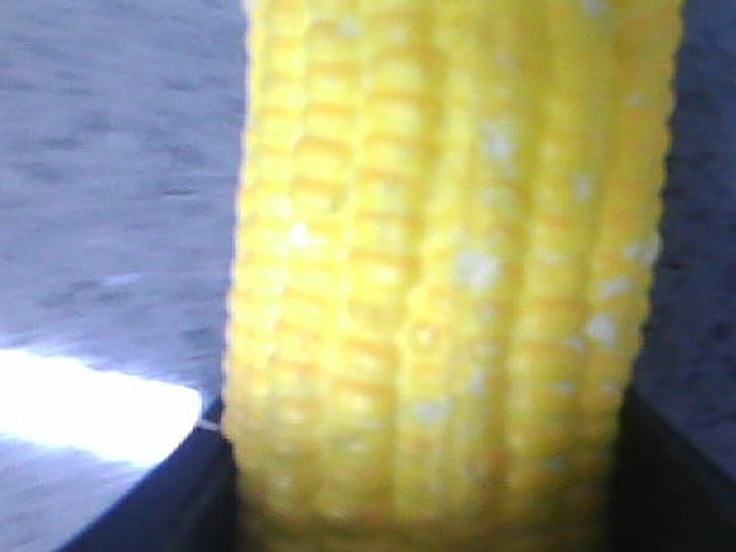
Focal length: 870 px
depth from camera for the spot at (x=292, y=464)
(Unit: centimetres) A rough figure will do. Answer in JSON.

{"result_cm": 9}

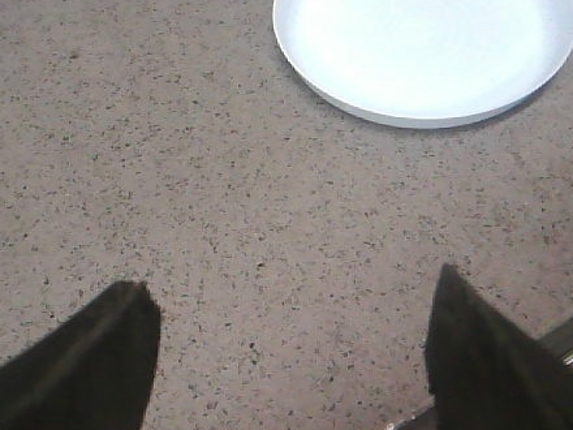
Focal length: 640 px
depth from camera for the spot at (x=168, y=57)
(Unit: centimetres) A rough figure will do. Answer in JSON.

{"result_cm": 41}

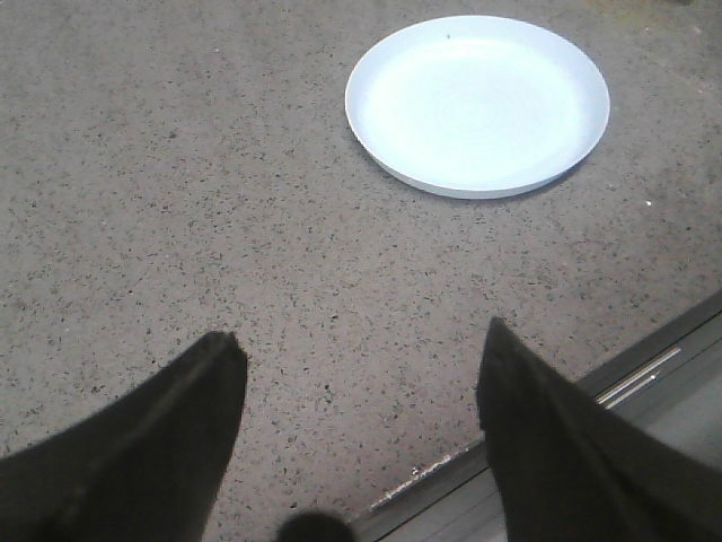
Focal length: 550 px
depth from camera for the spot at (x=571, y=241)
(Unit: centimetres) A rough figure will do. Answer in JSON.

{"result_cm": 34}

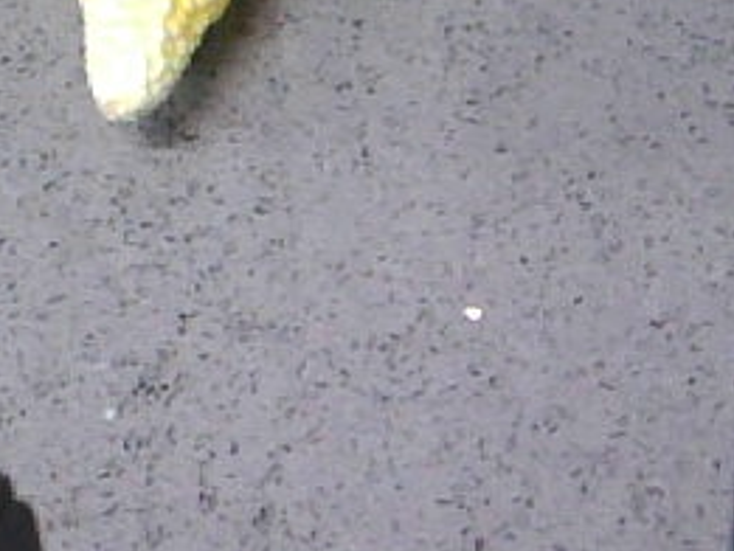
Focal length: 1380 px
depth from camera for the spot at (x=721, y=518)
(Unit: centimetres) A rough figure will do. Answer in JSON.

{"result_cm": 27}

